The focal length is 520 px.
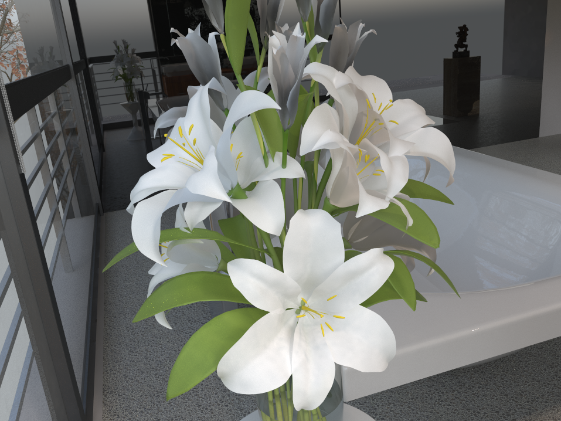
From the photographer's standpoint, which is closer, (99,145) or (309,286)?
(309,286)

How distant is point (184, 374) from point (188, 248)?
183mm

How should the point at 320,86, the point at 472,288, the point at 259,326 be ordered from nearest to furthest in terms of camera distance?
the point at 259,326 → the point at 472,288 → the point at 320,86

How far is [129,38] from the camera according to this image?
11.8 feet

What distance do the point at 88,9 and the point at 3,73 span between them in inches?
83.2

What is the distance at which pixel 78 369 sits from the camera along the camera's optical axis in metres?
2.25

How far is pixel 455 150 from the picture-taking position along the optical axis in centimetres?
264

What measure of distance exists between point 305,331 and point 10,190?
89cm

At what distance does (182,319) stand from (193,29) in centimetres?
229

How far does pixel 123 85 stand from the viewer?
369cm

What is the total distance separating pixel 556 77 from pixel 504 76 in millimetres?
586

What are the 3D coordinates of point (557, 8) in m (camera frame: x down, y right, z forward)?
(-1.81, 2.48, 4.60)

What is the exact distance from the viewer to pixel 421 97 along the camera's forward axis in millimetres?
4433

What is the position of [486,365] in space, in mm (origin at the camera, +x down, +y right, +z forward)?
(535, 710, 1792)

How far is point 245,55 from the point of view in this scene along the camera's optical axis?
12.7ft

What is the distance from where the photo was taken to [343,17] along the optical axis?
4.03 metres

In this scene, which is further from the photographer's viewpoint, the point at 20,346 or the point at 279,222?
the point at 20,346

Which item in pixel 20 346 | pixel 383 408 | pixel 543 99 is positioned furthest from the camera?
pixel 543 99

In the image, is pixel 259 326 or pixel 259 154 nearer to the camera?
pixel 259 326

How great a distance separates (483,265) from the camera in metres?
2.17

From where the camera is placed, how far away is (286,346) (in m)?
0.57

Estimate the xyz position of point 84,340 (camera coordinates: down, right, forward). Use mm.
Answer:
(610, -916, 2452)

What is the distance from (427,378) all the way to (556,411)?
1.28 ft
